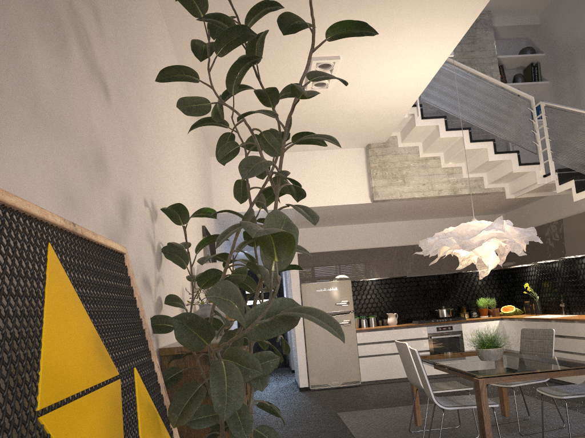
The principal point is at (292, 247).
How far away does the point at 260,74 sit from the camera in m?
4.81

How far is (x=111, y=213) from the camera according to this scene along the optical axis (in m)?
2.00

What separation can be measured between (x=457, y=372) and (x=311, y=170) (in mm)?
3912

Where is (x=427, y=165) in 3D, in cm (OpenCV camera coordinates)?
(192, -115, 717)

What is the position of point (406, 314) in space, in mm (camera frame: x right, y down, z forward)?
(2016, 1200, 8948)

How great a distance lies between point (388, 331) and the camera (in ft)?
27.2

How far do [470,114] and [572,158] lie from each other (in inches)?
51.6

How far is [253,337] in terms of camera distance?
1557 mm

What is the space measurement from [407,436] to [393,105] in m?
3.60

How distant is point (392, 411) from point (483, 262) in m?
2.26

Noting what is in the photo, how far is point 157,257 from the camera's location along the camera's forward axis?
2867 mm

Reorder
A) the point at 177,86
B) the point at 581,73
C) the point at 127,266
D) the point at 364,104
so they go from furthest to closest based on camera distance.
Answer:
the point at 581,73, the point at 364,104, the point at 177,86, the point at 127,266

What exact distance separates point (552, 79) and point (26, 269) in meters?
8.29

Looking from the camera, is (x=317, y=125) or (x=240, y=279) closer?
(x=240, y=279)

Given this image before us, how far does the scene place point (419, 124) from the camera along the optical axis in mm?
6352

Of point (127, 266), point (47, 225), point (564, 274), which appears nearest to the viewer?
point (47, 225)

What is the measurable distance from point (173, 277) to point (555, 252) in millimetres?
5948

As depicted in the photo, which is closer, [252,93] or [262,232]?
[262,232]

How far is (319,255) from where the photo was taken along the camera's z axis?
864 centimetres

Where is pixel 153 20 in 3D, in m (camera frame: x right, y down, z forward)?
(-0.91, -1.48, 3.31)

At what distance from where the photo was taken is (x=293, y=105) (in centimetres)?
179

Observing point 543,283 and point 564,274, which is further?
point 543,283

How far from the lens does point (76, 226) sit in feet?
4.55
